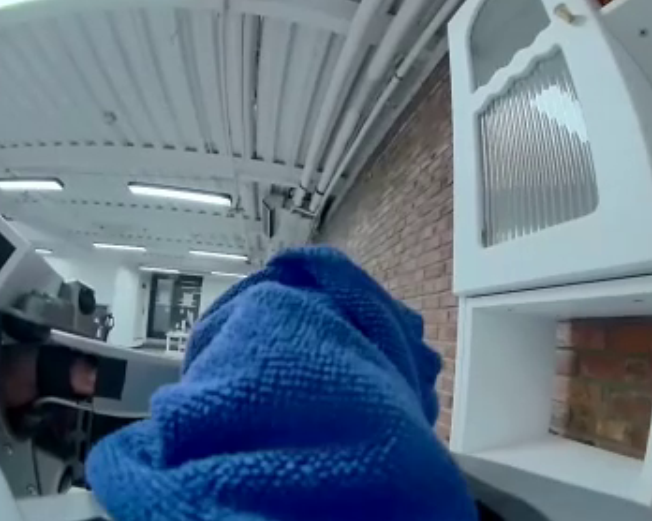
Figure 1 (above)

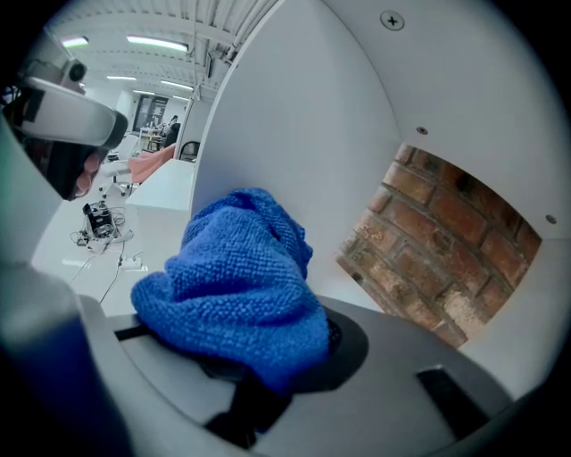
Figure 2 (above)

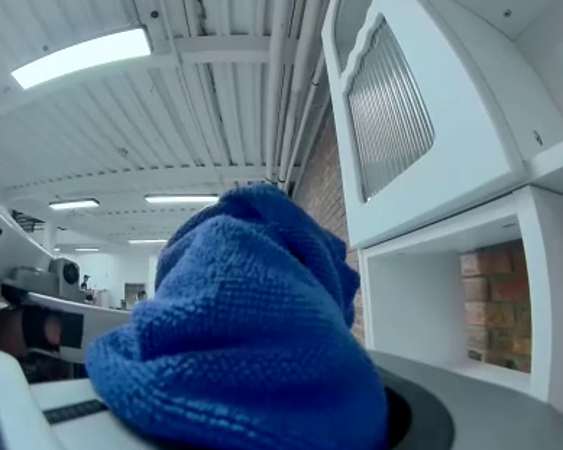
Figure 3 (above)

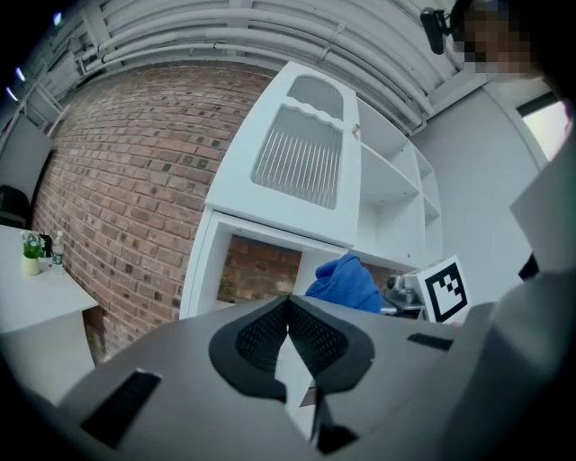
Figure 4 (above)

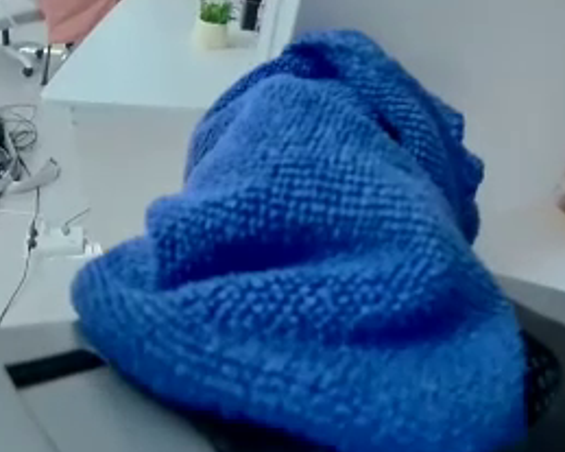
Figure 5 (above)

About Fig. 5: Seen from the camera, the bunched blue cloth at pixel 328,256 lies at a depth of 0.06m.
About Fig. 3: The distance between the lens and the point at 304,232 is 0.07m.
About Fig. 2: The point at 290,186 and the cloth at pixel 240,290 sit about 0.08m from each other.
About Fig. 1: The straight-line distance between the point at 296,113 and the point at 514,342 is 2.58m.
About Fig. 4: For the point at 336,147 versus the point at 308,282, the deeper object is the point at 308,282.
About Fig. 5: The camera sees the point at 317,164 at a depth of 0.06m.
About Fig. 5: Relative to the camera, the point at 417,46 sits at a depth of 0.08m.
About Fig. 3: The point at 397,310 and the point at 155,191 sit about 3.91m from each other.
